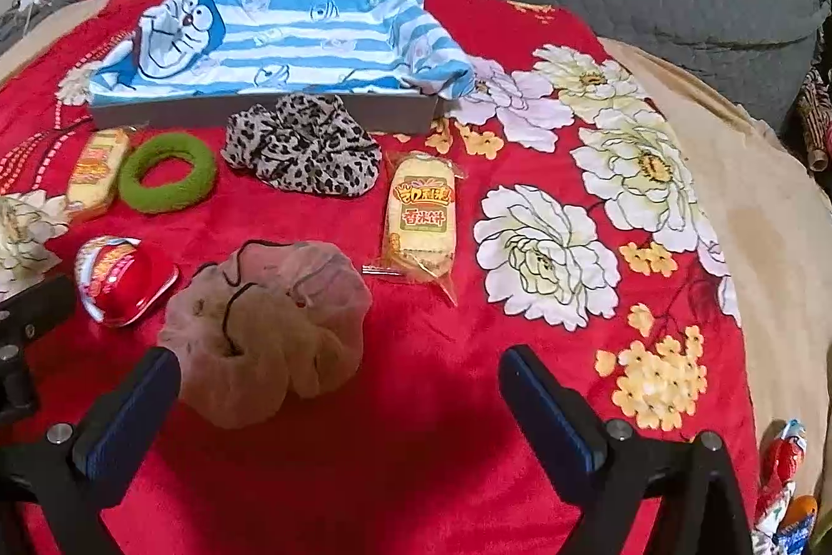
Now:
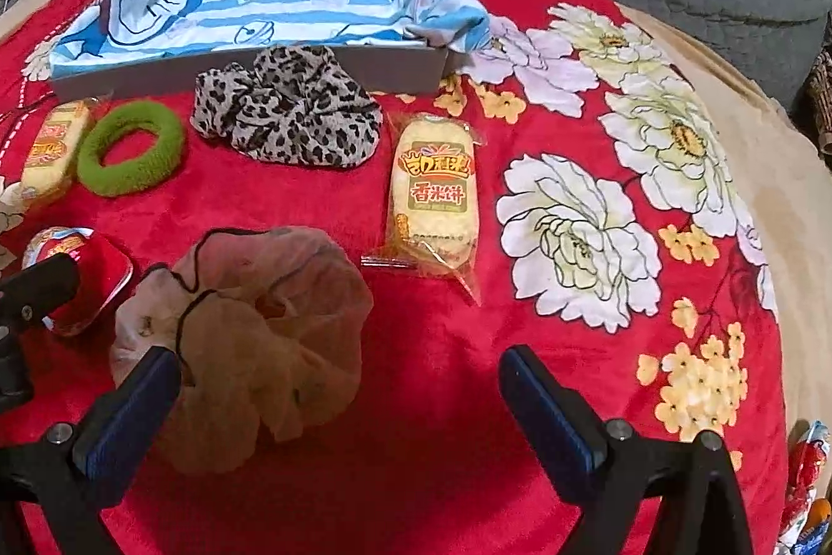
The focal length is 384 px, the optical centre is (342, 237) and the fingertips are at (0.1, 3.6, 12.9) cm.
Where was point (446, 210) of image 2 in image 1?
[430, 230]
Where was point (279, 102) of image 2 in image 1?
[298, 141]
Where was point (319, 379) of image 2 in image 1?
[334, 352]
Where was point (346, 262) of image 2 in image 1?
[352, 268]
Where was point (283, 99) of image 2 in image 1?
[301, 139]
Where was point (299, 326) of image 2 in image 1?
[316, 315]
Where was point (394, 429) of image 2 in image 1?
[388, 401]
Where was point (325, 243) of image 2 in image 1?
[336, 253]
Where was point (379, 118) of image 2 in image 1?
[379, 156]
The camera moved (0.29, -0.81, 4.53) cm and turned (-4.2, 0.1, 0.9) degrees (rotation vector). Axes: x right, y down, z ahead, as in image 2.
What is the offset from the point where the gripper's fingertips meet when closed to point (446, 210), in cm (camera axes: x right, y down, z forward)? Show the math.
Same point in image 1: (430, 230)
Lens distortion: small
With the camera's turn undone = (430, 230) rotated by (4.2, -0.1, -0.9) degrees = (429, 200)
Disparity in x = 429 - 446 = -17 px
Pixels from centre = 429 - 342 = 87 px
Depth = (focal length · move right - pixels from centre · move ahead) / disparity = (384 · 0.29 - 87 · 4.53) / (-17) = (111.36 - 394.11) / (-17) = -282.75 / (-17) = 16.6 cm
Right of the camera = (x - centre x) · depth / focal length = (446 - 342) · 16.6 / 384 = 4.5 cm
Down from the camera = (y - centre y) · depth / focal length = (210 - 237) · 16.6 / 384 = -1.2 cm
From the fingertips = (right, down, depth) - fingertips = (4.5, -1.2, 16.6) - (0.1, 3.6, 12.9) = (4.4, -4.8, 3.7) cm
Between the fingers? no
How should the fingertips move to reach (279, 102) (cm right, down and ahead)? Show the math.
Same point in image 1: (298, 141)
Lens distortion: too large to triangulate
Depth ≈ 19.3 cm
Right of the camera ≈ -3.3 cm
Down from the camera ≈ -7.2 cm
From the fingertips = (right, down, depth) - fingertips = (-3.3, -7.2, 19.3) - (0.1, 3.6, 12.9) = (-3.4, -10.8, 6.4) cm
Between the fingers? no
